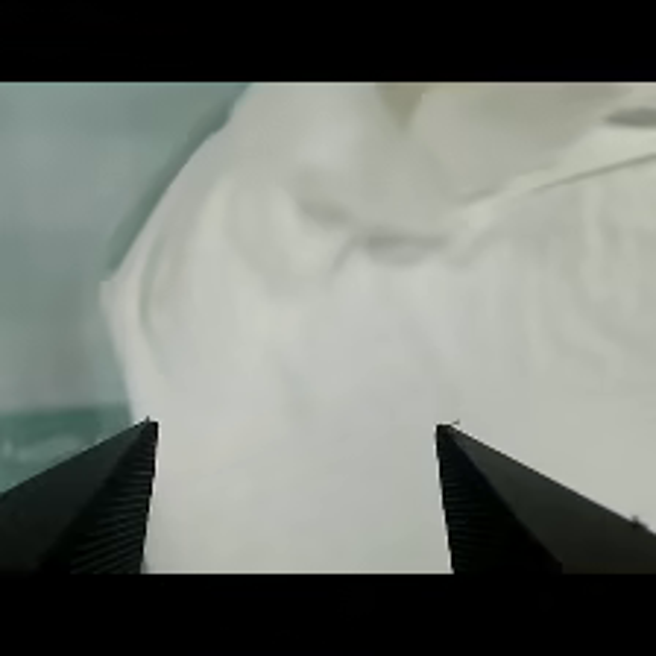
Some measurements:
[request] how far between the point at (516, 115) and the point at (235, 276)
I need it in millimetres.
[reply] 169
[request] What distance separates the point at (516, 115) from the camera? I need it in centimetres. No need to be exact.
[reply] 35
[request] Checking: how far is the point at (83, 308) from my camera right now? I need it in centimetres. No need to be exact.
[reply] 28
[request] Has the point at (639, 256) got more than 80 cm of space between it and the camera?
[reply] no
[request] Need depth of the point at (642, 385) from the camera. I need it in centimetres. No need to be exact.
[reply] 45
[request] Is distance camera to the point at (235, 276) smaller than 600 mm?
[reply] yes
